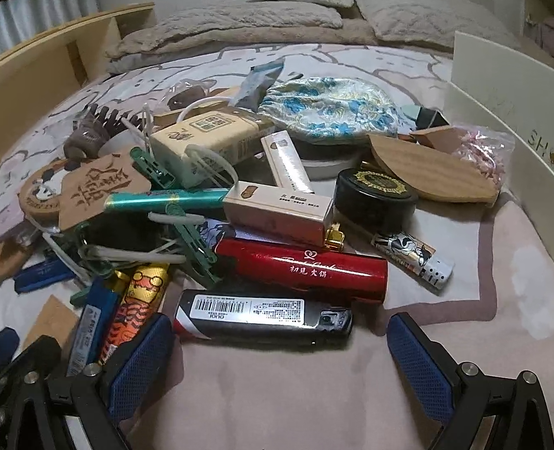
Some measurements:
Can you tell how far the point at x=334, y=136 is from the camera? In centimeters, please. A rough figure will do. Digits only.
16
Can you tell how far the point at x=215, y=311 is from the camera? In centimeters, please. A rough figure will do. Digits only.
10
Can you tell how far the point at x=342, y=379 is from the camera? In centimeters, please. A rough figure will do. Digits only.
9
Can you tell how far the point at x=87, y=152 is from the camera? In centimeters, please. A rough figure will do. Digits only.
20
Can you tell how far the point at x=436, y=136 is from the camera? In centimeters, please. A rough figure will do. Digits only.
17
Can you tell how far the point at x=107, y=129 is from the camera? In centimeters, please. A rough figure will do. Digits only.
22
